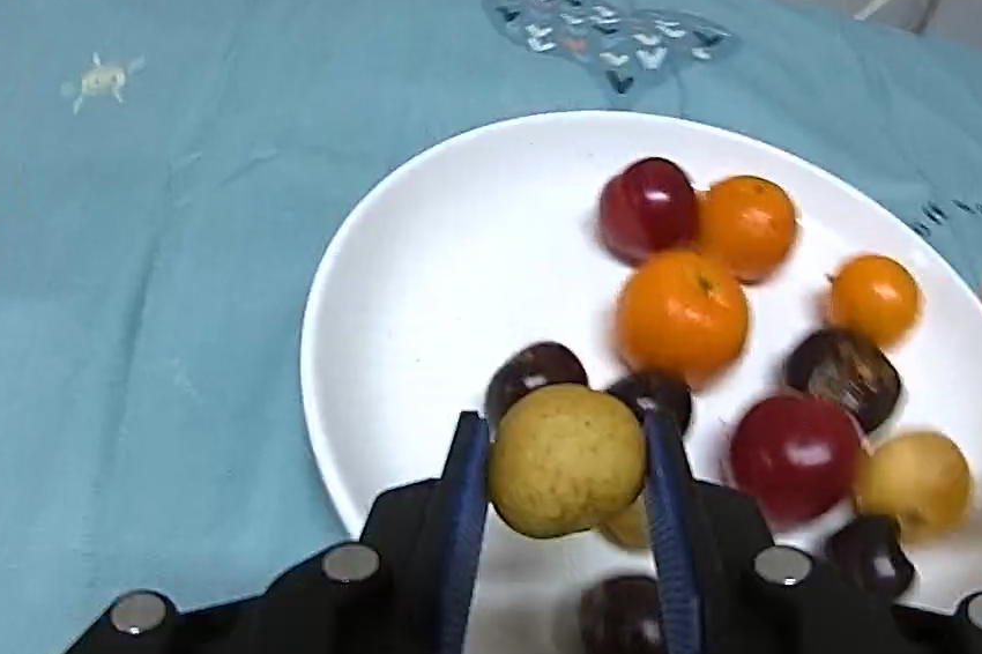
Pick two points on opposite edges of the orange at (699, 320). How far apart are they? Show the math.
Physical size ~ 4.2 cm
Edges: (619, 296), (746, 335)
Size in pixels = sqrt((746 - 619)**2 + (335 - 296)**2) = 133 px
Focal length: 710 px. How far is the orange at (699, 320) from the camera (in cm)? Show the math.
Distance = focal length * physical size / size in pixels = 710 * 4.2 / 133 = 22.4 cm
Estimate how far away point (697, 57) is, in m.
0.408
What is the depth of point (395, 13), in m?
0.390
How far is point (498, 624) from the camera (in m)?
0.153
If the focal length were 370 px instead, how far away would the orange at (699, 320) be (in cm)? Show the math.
Distance = focal length * physical size / size in pixels = 370 * 4.2 / 133 = 11.7 cm
